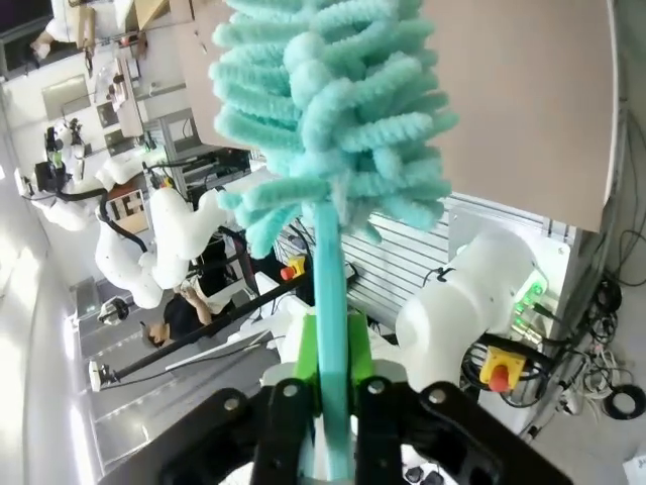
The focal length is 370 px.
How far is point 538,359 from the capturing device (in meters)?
0.534

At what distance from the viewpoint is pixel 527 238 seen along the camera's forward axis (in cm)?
53.0

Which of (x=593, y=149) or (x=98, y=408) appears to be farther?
(x=98, y=408)

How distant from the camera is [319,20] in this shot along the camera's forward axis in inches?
3.67

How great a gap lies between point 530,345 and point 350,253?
1.816ft

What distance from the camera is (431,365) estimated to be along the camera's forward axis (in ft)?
1.346

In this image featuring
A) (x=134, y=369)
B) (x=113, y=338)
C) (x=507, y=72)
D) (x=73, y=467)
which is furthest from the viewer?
(x=113, y=338)

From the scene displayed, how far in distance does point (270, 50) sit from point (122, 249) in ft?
3.884

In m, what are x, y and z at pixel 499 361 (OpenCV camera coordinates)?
(0.312, 0.199, 0.575)

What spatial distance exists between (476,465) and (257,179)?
1097mm

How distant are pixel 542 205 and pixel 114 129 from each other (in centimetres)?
644.1

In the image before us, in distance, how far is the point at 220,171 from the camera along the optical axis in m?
2.730

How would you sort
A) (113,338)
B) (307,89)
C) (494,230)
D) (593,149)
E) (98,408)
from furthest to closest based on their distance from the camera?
(113,338) → (98,408) → (494,230) → (593,149) → (307,89)

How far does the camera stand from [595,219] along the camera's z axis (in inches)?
12.45

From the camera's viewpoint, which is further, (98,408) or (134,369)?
(98,408)

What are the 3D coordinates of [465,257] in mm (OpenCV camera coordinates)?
(223, 12, 542)

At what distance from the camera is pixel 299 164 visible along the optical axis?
0.341 ft

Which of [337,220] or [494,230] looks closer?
[337,220]

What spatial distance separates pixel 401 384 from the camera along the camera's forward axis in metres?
0.102

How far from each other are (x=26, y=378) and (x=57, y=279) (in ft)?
10.321

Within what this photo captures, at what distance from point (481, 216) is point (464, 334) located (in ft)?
0.800

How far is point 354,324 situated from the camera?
130 millimetres

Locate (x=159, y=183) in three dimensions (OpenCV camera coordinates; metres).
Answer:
(-1.251, -0.505, 2.569)
